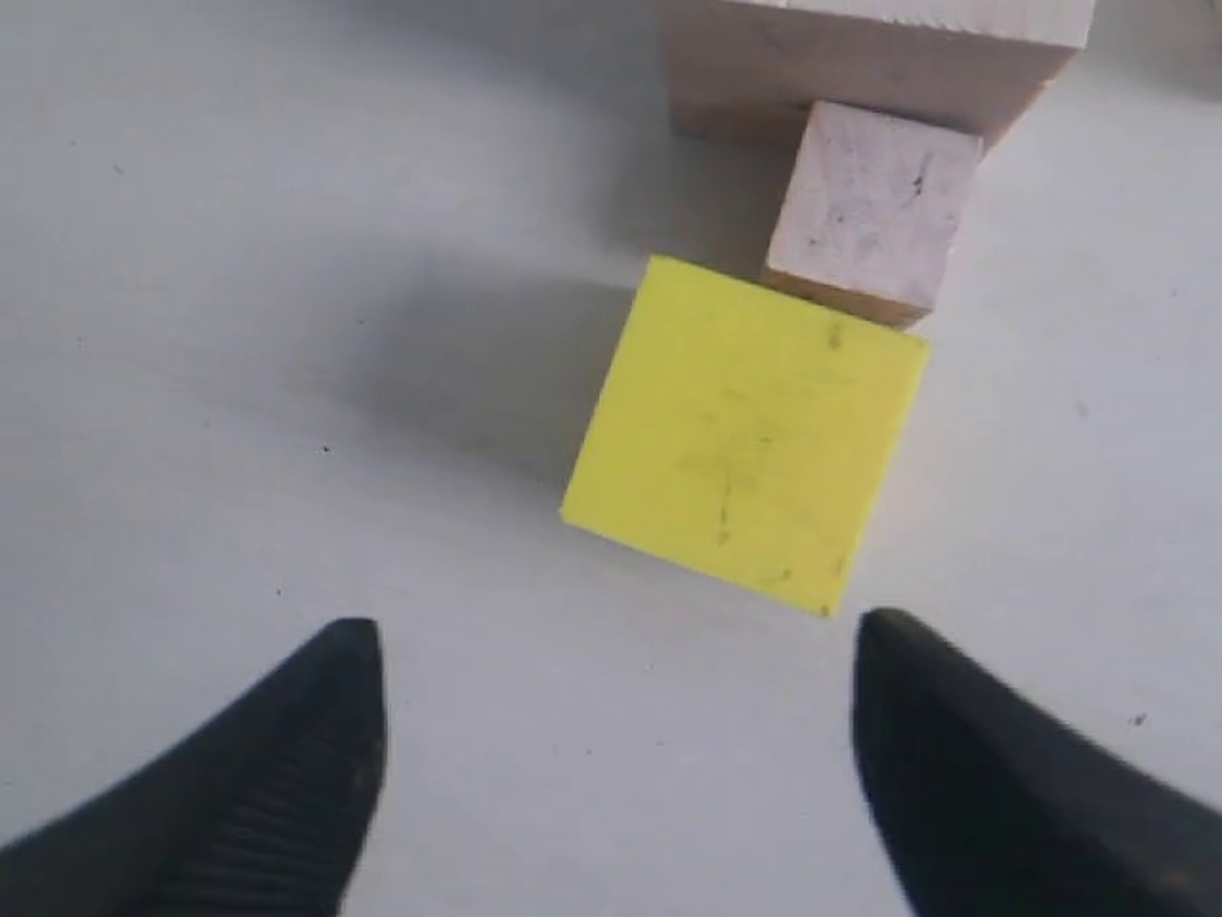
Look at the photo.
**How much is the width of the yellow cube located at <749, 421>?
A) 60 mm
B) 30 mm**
A

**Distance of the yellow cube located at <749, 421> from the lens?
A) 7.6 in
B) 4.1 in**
A

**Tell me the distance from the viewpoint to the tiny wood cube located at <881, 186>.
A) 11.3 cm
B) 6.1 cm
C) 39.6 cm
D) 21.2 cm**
D

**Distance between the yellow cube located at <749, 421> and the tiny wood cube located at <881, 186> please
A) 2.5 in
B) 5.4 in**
A

